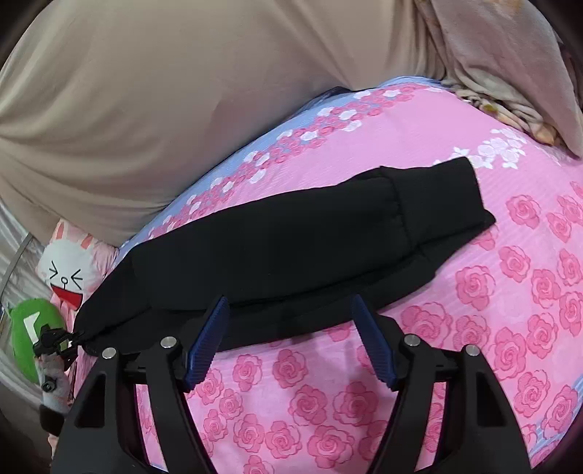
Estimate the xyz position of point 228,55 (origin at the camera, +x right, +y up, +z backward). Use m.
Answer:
(-0.123, 0.358, -0.323)

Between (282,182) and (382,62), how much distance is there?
36.3 centimetres

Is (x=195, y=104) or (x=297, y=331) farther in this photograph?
(x=195, y=104)

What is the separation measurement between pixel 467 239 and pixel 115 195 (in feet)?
2.675

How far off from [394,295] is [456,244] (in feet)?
0.218

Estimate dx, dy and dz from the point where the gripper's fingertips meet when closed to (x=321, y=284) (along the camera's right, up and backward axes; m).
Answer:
(0.023, 0.000, -0.041)

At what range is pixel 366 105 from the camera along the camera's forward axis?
1.192 feet

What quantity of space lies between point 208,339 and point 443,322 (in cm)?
14.3

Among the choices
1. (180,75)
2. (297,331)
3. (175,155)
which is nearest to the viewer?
(297,331)

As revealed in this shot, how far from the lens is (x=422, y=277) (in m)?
0.143

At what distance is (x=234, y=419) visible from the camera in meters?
0.138

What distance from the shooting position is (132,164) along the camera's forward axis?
0.452m

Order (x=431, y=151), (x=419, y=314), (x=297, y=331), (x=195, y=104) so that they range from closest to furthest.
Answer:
1. (x=419, y=314)
2. (x=297, y=331)
3. (x=431, y=151)
4. (x=195, y=104)

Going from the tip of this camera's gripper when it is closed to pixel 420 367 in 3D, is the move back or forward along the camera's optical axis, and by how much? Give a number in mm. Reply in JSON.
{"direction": "back", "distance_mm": 72}

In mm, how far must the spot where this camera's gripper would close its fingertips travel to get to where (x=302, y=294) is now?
54

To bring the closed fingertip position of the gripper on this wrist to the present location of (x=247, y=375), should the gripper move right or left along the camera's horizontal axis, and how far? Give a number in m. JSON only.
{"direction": "left", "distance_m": 0.038}

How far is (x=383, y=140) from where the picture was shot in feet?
0.910

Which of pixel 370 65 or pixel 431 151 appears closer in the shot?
pixel 431 151

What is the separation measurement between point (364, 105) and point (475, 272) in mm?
376

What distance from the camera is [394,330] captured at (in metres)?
0.080

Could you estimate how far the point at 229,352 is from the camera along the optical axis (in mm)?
190

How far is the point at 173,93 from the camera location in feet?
1.145

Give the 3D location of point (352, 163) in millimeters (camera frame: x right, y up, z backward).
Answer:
(82, 97, -278)

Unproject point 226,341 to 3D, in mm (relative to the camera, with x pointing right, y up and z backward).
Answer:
(-60, -100, -190)

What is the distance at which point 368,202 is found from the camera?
0.150 m

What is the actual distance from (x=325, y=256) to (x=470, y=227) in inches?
4.87

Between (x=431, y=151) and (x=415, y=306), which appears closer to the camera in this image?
(x=415, y=306)
